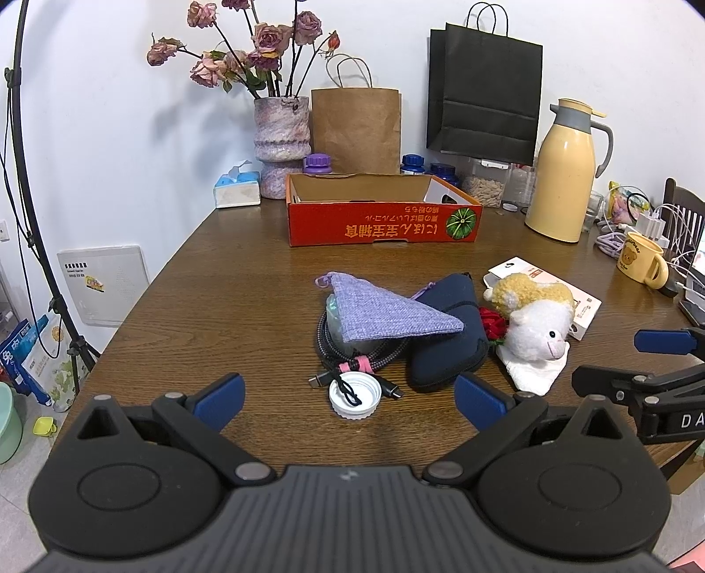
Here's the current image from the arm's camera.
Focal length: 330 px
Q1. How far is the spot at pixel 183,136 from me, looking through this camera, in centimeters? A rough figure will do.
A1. Approximately 72 cm

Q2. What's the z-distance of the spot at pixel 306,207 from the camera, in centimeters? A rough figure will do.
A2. Approximately 47 cm

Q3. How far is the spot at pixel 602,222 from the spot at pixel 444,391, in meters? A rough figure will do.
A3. Approximately 0.89 m

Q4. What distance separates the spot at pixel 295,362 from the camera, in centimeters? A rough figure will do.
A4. Approximately 30 cm

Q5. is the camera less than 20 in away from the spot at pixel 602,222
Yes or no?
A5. No

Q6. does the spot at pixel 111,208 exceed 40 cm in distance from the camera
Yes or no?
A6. Yes

